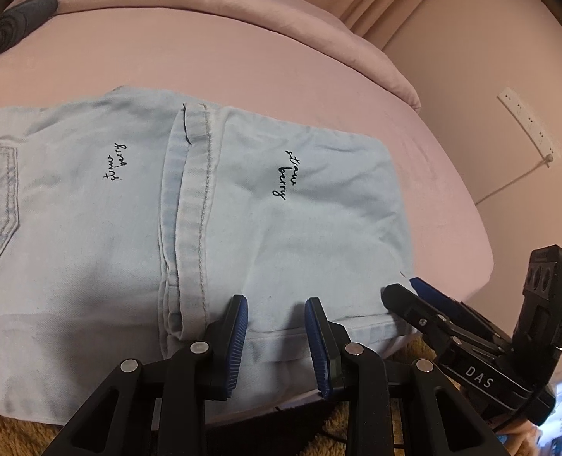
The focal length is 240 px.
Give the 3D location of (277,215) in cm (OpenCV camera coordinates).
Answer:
(-0.2, -0.8, 14.8)

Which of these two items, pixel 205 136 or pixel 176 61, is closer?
pixel 205 136

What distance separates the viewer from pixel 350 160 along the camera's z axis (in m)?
0.18

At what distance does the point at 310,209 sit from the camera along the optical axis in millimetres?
162

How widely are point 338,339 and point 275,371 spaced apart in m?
0.05

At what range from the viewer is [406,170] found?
1.054 ft

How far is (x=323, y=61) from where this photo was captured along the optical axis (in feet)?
1.50

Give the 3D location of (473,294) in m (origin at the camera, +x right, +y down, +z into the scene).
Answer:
(0.312, 0.103, 0.281)

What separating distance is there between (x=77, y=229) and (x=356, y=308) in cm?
17.0

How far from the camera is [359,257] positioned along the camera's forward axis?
0.540ft

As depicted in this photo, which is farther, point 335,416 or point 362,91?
point 362,91

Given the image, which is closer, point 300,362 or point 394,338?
point 300,362

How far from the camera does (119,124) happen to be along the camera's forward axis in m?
0.12

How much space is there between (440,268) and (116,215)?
318mm

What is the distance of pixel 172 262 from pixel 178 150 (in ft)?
0.22

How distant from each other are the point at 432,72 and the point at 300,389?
1.54 metres

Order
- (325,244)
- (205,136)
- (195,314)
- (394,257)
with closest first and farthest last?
(195,314) < (205,136) < (325,244) < (394,257)

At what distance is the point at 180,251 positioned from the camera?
105 millimetres

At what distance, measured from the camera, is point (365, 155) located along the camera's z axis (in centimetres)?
19.2

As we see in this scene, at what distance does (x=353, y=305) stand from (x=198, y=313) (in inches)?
3.85

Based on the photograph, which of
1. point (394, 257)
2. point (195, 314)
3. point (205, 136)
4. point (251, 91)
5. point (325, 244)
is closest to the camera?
point (195, 314)

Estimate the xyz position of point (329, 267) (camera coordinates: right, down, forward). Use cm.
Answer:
(3.1, 2.5, 15.0)

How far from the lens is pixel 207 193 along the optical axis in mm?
122
